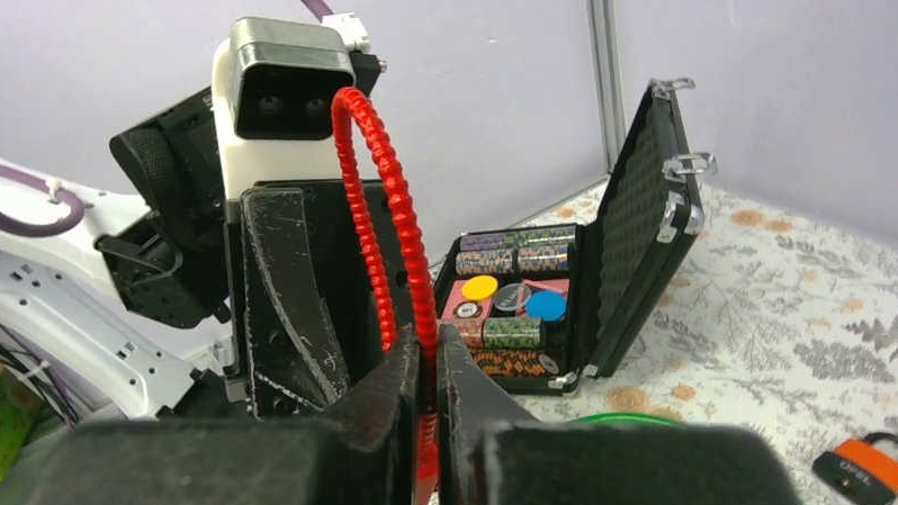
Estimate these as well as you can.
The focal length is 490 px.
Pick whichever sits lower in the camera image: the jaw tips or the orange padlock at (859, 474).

The orange padlock at (859, 474).

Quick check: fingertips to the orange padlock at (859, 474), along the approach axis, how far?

About 3.5 centimeters.

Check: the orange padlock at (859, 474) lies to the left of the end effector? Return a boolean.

False

